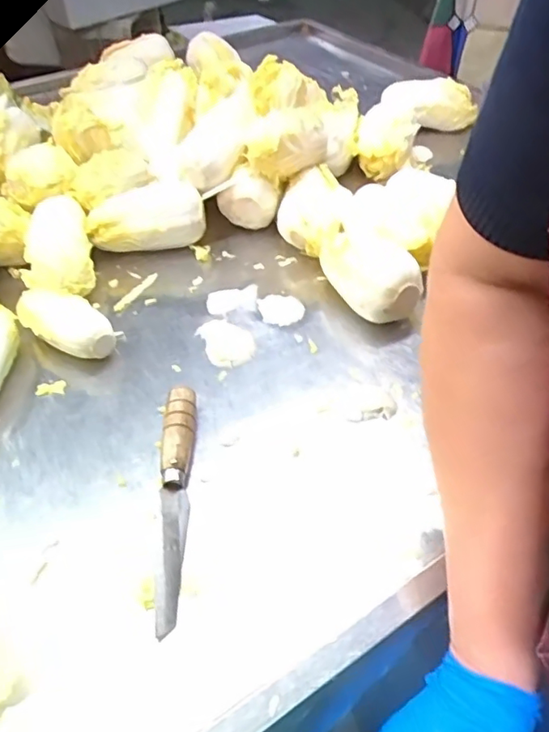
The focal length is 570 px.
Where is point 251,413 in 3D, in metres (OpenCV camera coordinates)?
(-0.021, 0.044, 0.529)

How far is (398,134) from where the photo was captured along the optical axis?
0.764 m

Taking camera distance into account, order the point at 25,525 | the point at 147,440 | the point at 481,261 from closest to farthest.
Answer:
the point at 481,261, the point at 25,525, the point at 147,440

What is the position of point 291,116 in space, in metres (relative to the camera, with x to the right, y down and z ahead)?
(0.021, -0.301, 0.689)

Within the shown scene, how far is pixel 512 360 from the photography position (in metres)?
0.313

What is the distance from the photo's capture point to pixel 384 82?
3.407ft

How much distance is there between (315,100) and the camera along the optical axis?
30.72 inches

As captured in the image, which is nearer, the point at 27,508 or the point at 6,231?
the point at 27,508

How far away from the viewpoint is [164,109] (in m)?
0.770

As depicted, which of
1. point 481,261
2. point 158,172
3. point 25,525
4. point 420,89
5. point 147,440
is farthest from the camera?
point 420,89

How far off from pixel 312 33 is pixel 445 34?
0.438 m

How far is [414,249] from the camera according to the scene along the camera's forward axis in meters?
0.599

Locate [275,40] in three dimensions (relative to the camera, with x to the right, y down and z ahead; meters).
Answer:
(0.002, -0.663, 1.161)

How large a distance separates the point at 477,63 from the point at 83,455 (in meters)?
1.370

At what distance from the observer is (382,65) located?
3.646ft

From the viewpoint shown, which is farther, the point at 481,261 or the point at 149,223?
the point at 149,223

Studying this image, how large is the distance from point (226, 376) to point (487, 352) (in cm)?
29.1

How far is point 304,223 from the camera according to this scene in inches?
24.98

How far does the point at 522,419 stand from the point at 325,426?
235 millimetres

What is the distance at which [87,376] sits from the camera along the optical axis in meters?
0.554

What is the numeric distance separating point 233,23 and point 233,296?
2200mm

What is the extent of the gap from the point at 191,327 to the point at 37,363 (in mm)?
161
